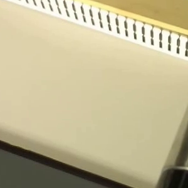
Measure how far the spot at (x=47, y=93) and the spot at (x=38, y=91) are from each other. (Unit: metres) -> 0.014 m
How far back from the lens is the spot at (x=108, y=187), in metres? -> 0.604 m
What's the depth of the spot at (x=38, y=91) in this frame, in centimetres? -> 69.2 cm
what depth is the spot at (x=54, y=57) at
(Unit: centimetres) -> 71.4 cm
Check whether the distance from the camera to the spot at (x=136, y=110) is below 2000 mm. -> yes
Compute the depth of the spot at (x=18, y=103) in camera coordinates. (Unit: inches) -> 27.1 in
